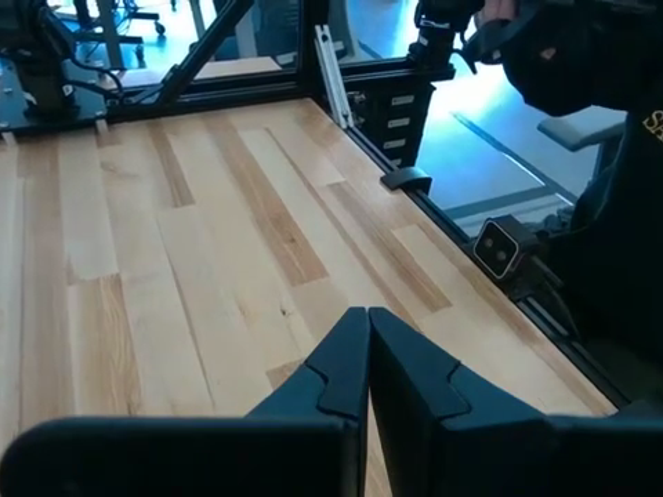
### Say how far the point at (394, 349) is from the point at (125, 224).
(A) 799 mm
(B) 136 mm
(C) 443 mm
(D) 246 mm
(C) 443 mm

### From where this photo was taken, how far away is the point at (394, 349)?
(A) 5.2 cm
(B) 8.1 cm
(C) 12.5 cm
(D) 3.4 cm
(B) 8.1 cm

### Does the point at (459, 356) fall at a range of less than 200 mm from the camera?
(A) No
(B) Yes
(A) No

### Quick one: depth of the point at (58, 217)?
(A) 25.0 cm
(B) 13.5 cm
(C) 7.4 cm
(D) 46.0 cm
(D) 46.0 cm

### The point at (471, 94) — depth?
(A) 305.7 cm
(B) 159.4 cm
(A) 305.7 cm

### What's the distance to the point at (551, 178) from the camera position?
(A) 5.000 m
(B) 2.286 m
(B) 2.286 m

